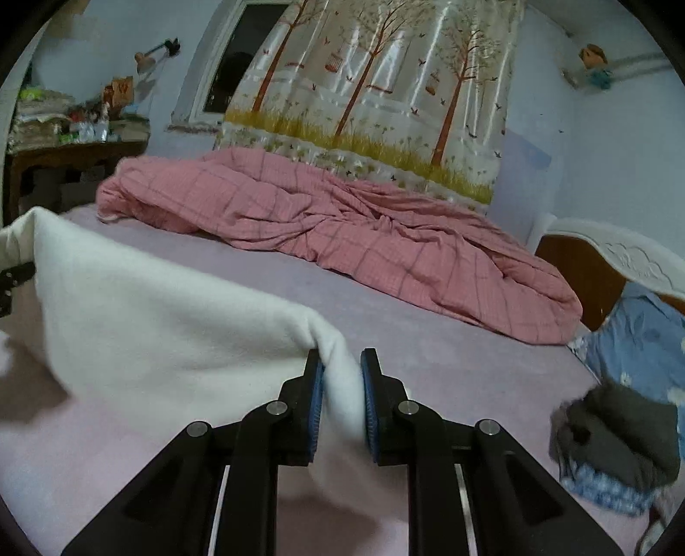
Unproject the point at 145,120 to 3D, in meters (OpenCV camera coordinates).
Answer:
(-1.124, -0.923, 1.011)

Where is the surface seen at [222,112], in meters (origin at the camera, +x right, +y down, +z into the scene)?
(-0.707, -0.983, 1.236)

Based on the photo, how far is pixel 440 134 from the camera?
3.474 feet

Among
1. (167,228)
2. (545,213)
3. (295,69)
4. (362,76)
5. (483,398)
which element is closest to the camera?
(483,398)

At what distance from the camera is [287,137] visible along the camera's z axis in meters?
1.061

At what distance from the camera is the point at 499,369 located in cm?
45.6

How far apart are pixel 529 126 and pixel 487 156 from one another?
42.5 cm

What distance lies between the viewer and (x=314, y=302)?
0.497 metres

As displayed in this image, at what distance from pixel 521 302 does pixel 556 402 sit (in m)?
0.334

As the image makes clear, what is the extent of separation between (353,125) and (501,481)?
123.1 cm

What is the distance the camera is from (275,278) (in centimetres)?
54.2

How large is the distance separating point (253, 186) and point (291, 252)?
21.0cm

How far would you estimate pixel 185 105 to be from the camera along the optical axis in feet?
3.679

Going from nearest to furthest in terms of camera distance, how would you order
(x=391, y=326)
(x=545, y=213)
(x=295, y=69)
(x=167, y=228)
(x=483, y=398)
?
(x=483, y=398), (x=391, y=326), (x=167, y=228), (x=295, y=69), (x=545, y=213)

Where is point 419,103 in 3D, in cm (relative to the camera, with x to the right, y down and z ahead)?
(33.1, -75.5, 93.4)

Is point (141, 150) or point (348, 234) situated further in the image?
point (141, 150)

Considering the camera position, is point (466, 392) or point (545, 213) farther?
point (545, 213)

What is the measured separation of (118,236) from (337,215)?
59.8cm

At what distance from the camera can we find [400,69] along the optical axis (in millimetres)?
899

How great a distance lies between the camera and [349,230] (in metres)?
0.677

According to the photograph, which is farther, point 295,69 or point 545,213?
point 545,213

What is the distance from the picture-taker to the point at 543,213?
116.9cm

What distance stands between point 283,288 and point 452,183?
38.13 inches
